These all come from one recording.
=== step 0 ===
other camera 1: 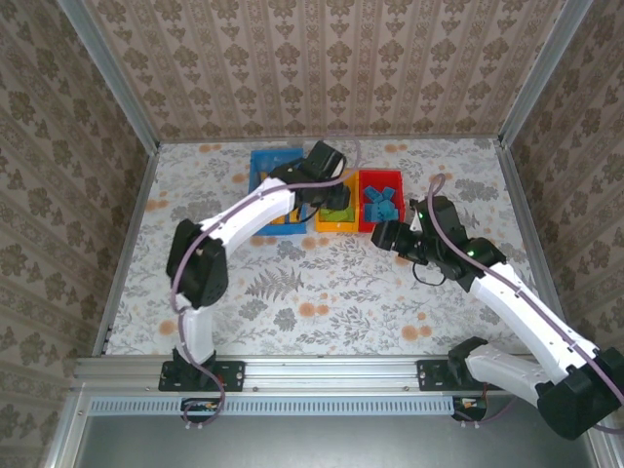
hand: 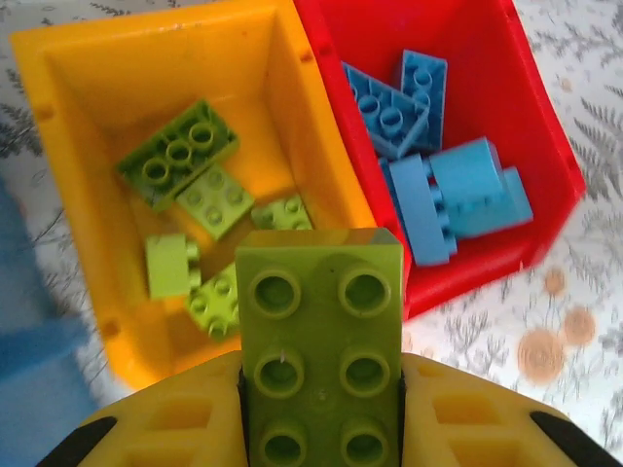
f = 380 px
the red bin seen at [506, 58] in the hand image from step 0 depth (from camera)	8.3 inches
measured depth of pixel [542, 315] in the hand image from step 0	10.9 inches
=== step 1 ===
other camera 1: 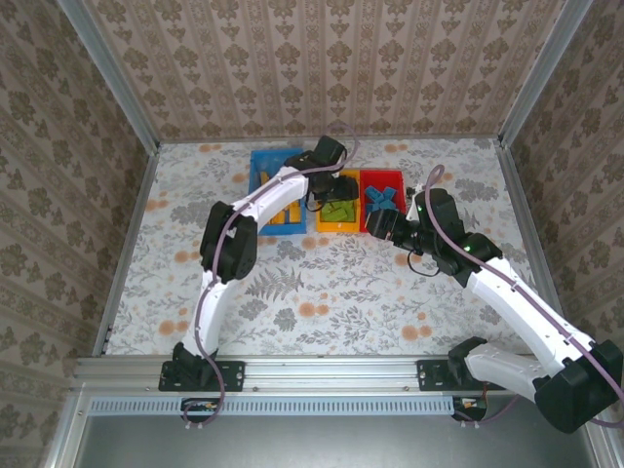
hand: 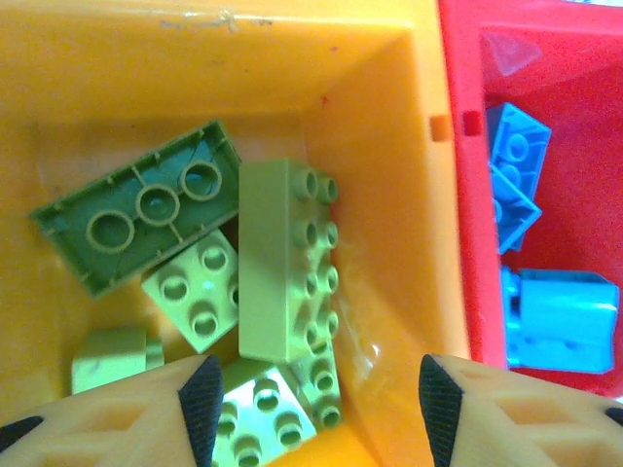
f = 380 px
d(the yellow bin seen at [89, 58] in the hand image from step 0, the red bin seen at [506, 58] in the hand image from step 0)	8.3 inches
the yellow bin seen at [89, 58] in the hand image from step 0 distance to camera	6.4 inches
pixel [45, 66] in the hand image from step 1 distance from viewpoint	3.4 inches
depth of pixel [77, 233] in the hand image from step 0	5.7 inches
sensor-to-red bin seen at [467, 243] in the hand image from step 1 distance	4.0 inches
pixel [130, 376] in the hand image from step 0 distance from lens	5.7 inches
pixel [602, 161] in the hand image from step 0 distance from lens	12.0 inches
